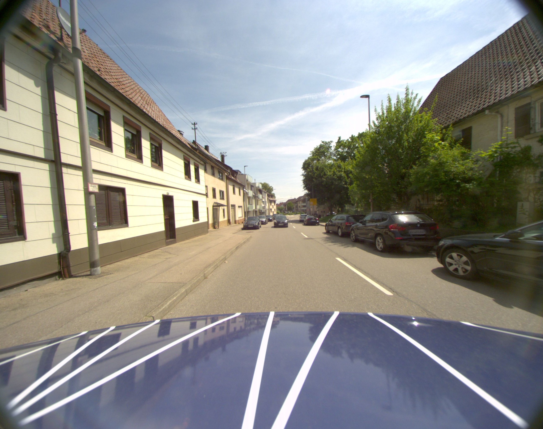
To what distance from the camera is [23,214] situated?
3.58m

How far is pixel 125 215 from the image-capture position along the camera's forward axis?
242 inches

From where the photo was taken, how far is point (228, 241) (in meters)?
11.5

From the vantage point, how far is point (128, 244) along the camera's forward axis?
20.2 ft

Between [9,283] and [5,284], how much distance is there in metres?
0.04

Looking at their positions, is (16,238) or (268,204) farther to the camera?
(268,204)

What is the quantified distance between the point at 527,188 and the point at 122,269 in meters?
14.0

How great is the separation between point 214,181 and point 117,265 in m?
15.3

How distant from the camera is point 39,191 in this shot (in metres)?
3.84

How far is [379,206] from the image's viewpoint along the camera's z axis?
1348 centimetres

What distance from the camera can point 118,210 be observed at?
590cm

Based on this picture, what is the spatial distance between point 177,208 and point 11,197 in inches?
243

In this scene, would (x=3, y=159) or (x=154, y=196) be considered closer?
(x=3, y=159)

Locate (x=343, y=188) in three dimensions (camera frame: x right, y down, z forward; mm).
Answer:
(11612, -4662, 31021)

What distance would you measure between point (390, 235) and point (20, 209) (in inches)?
364

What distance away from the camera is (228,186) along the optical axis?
83.5 ft

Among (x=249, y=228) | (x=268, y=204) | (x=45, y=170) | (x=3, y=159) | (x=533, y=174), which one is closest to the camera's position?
(x=3, y=159)

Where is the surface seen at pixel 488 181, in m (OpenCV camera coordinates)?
(9.29, -1.52, 8.22)

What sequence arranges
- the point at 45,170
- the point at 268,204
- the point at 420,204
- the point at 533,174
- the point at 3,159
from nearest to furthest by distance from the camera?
the point at 3,159 → the point at 45,170 → the point at 533,174 → the point at 420,204 → the point at 268,204

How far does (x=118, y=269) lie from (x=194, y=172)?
8.79 meters

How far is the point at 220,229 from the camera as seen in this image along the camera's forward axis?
65.4 feet

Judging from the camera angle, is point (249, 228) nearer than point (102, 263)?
No

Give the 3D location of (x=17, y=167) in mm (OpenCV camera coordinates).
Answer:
(-4695, -906, 3504)
